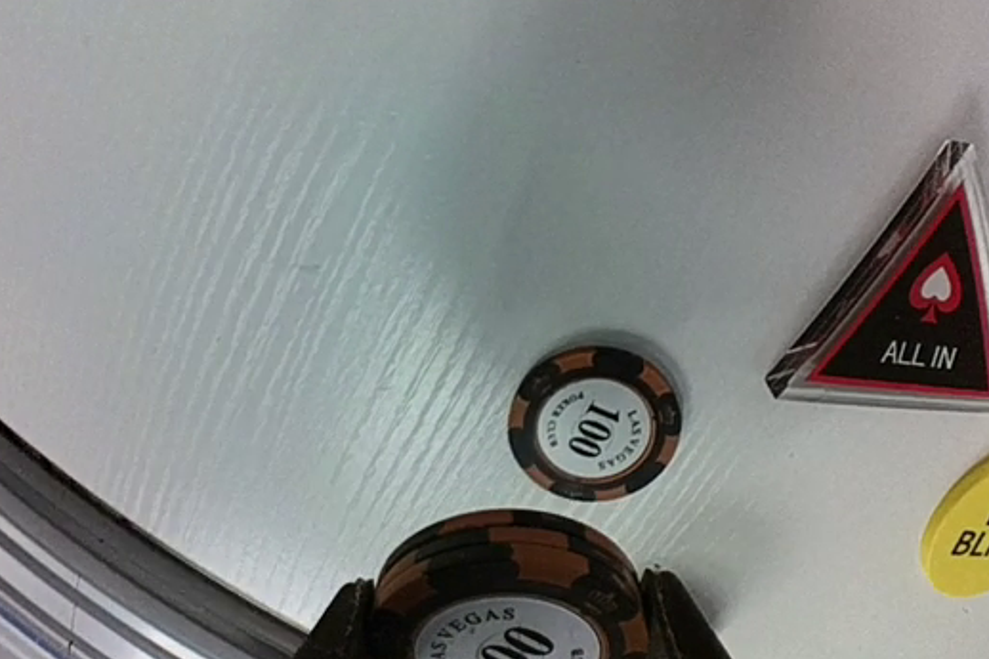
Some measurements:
2.2 centimetres wide hole, the chip at pixel <594, 419> pass or not Answer: No
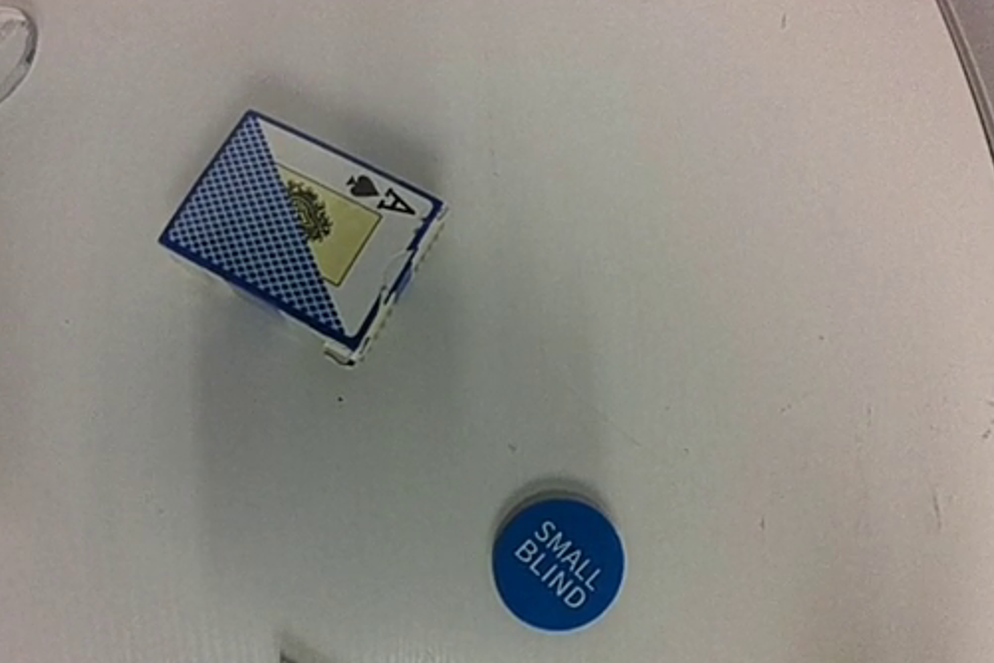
9.6 centimetres wide hole, the blue button at pixel <558, 550> pass or not Answer: Yes
